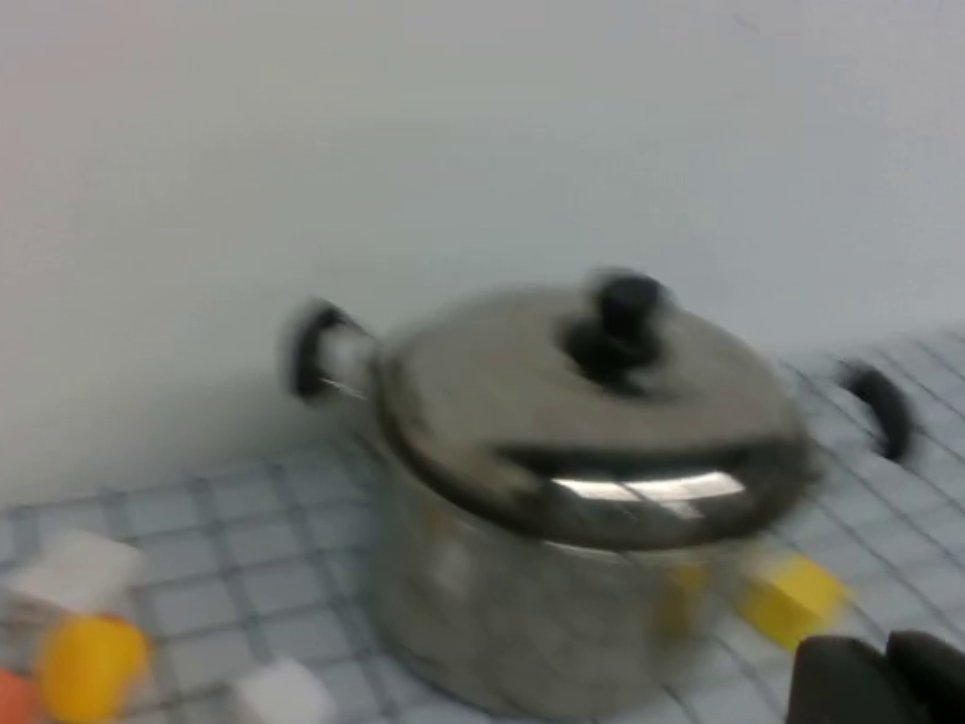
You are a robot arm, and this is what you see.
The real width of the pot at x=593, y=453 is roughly 0.203 metres.
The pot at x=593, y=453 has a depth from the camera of 0.452 metres.
